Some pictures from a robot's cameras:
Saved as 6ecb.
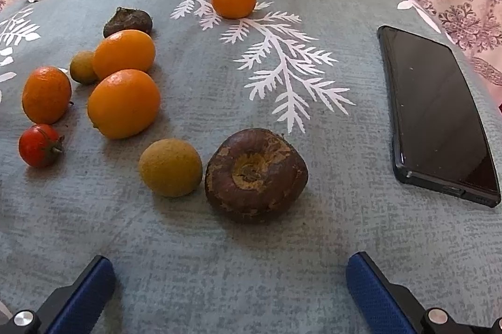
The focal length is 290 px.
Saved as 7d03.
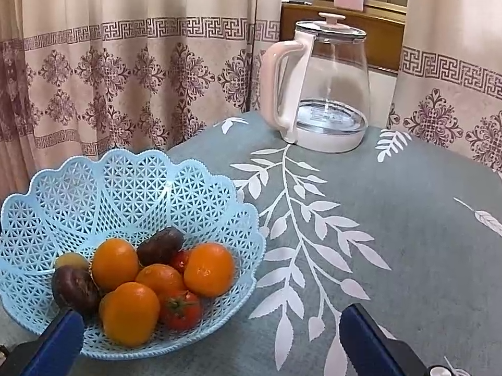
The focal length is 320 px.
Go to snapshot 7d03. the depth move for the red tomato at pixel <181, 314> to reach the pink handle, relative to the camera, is farther
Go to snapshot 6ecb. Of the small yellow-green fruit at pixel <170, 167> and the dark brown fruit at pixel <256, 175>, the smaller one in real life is the small yellow-green fruit.
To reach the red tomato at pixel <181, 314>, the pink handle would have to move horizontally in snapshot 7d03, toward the left.
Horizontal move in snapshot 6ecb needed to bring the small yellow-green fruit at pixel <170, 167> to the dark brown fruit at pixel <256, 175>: right.
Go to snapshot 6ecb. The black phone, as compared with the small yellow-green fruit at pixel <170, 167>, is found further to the right in the image.
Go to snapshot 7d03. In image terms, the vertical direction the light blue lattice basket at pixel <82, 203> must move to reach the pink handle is up.
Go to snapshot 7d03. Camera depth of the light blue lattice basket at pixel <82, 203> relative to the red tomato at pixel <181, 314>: farther.
